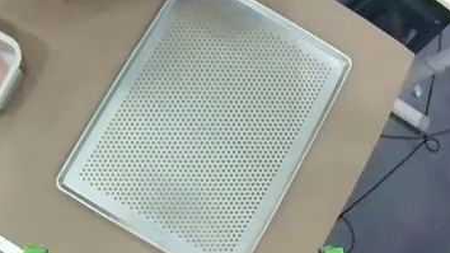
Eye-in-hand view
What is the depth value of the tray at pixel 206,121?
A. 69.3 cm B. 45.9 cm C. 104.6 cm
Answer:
A. 69.3 cm
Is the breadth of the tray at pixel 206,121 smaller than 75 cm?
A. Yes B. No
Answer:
A. Yes
